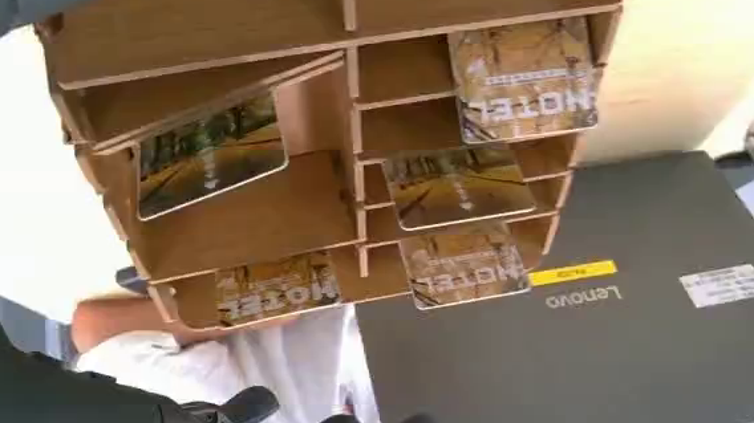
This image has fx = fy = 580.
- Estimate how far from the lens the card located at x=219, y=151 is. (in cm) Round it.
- 20 centimeters
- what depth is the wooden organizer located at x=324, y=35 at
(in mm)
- 194 millimeters
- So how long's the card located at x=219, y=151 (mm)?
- 53 millimeters
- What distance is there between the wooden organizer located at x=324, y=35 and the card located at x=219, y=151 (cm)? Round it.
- 5 centimeters
